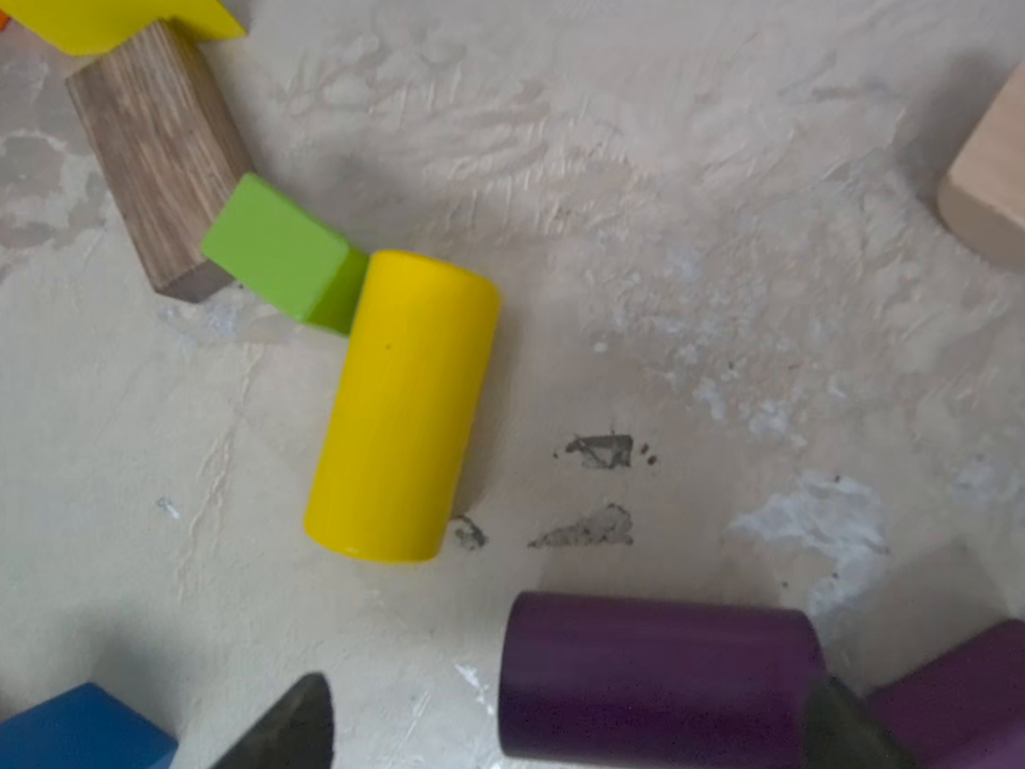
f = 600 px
Q: If the frame were rotated by one half-turn, where would the yellow cylinder at pixel (385, 485) sit relative to the purple cylinder at pixel (635, 682), left or right?
a. left
b. right
A: b
Q: If you extend the line from the yellow cylinder at pixel (385, 485) through the purple cylinder at pixel (635, 682) beyond the purple cylinder at pixel (635, 682), does it keep heading left or right horizontally?
a. right
b. left
A: a
